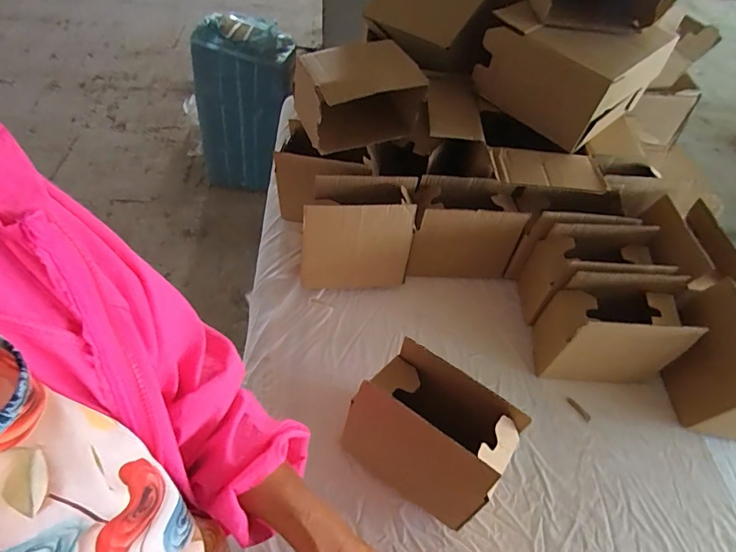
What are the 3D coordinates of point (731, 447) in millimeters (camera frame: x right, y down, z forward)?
(549, 259, 667)

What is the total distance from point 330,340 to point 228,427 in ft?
1.273

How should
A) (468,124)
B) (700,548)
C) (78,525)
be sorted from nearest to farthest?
(78,525) → (700,548) → (468,124)

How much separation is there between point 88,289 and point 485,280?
698 mm

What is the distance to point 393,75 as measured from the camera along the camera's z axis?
0.712 meters

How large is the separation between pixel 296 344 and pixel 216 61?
4.046 ft

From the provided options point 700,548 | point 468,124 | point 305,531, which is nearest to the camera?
point 305,531

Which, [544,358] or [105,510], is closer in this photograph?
[105,510]

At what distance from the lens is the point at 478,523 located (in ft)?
1.860

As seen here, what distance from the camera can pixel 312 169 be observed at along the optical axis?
0.709 m

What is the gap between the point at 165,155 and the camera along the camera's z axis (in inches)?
81.85

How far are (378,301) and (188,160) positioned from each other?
1.620 m

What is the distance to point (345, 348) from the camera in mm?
708

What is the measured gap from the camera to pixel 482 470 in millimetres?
442

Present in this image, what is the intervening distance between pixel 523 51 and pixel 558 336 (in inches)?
18.17

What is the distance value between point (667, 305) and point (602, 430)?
0.214 metres

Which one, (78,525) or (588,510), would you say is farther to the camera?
(588,510)

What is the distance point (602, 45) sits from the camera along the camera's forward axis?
0.695 metres

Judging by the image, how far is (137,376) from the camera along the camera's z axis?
262 mm

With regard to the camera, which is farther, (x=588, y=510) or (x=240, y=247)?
(x=240, y=247)

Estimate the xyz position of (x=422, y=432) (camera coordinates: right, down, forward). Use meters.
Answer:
(0.058, 0.167, 0.470)

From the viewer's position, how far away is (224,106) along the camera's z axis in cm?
160.2

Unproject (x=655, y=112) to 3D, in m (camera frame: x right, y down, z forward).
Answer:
(0.608, -0.346, 0.934)
